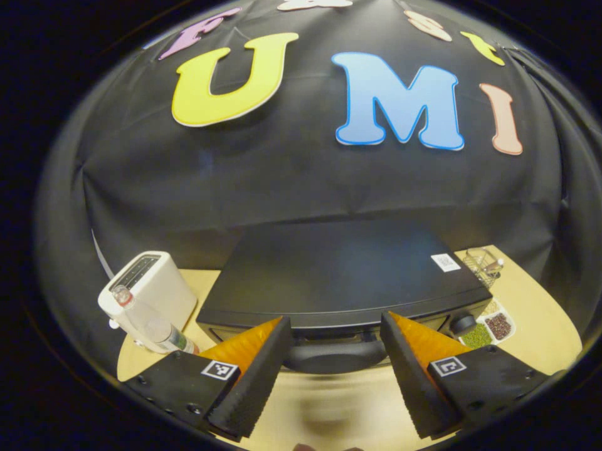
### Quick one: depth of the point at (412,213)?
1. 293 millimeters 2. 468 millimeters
2

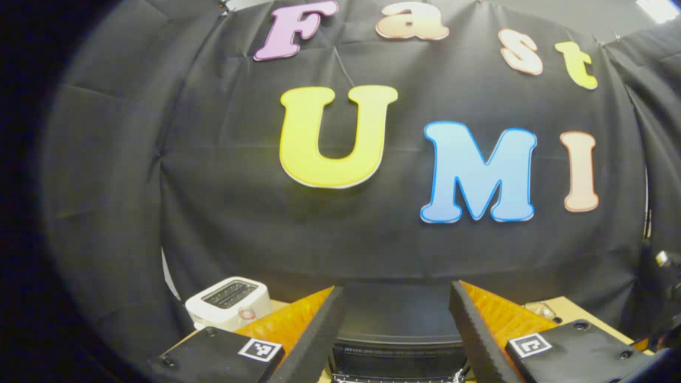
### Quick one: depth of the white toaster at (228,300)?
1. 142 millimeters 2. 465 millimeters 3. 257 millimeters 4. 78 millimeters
2

